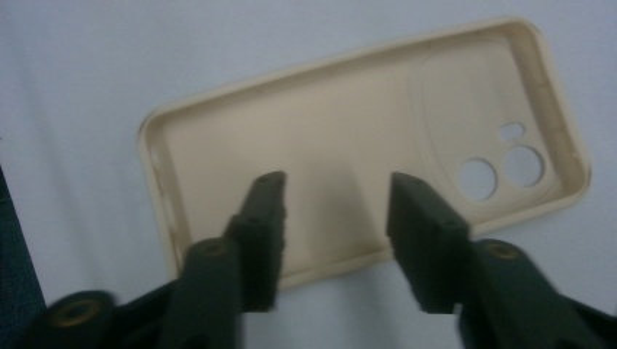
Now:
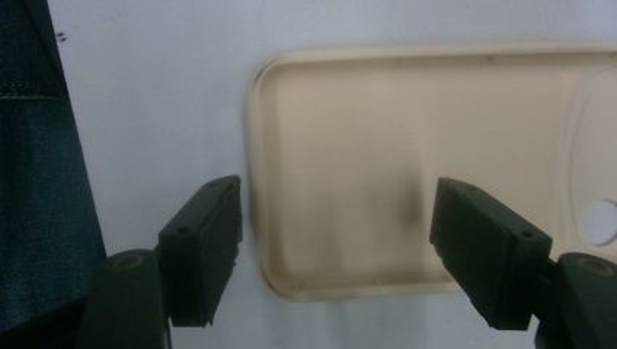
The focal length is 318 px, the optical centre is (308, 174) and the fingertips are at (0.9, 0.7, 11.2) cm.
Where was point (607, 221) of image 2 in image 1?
[483, 178]
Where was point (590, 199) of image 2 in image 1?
[458, 162]
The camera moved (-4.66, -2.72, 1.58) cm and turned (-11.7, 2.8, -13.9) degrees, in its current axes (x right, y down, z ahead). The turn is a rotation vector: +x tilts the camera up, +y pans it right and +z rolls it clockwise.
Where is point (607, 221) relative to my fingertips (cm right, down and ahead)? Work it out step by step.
Same point in image 1: (483, 178)
Lens distortion: small
With the camera's turn undone = (483, 178) rotated by (11.7, -2.8, 13.9) degrees = (466, 153)
Shift in x = 466 - 607 = -141 px
Pixels from centre = 466 - 308 = 158 px
Depth = (focal length × move right - pixels from centre × move ahead) / shift = (318 × (-4.66) - 158 × 1.58) / (-141) = (-1481.88 - 249.64) / (-141) = -1731.52 / (-141) = 12.3 cm
Right of the camera ≈ 11.7 cm
Down from the camera ≈ 1.9 cm
Offset = (right, down, depth) - fingertips = (11.7, 1.9, 12.3) - (0.9, 0.7, 11.2) = (10.8, 1.2, 1.1) cm
Between the fingers? no
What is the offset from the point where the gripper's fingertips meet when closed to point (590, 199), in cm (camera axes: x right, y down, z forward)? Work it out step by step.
Same point in image 1: (458, 162)
Lens distortion: small
With the camera's turn undone = (458, 162) rotated by (11.7, -2.8, 13.9) degrees = (448, 132)
Shift in x = 448 - 590 = -142 px
Pixels from centre = 448 - 308 = 140 px
Depth = (focal length × move right - pixels from centre × move ahead) / shift = (318 × (-4.66) - 140 × 1.58) / (-142) = (-1481.88 - 221.2) / (-142) = -1703.08 / (-142) = 12.0 cm
Right of the camera ≈ 10.8 cm
Down from the camera ≈ 1.0 cm
Offset = (right, down, depth) - fingertips = (10.8, 1.0, 12.0) - (0.9, 0.7, 11.2) = (9.9, 0.3, 0.8) cm
Between the fingers? no
